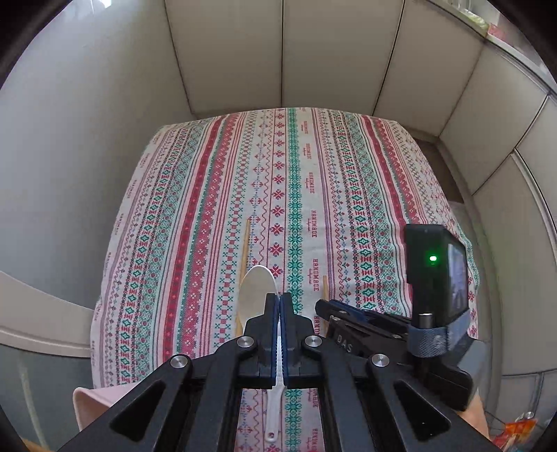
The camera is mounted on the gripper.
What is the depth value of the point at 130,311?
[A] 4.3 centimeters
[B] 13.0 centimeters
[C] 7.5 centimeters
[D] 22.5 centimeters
D
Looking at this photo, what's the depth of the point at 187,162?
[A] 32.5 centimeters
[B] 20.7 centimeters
A
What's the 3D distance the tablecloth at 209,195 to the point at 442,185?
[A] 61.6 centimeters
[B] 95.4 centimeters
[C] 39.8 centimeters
B
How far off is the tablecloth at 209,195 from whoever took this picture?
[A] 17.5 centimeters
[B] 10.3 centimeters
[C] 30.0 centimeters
C
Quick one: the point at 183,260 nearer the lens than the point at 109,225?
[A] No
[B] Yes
B
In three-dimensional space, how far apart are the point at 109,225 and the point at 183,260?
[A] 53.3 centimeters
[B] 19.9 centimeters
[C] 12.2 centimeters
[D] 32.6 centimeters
D
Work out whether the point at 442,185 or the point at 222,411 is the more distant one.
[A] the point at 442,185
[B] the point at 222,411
A
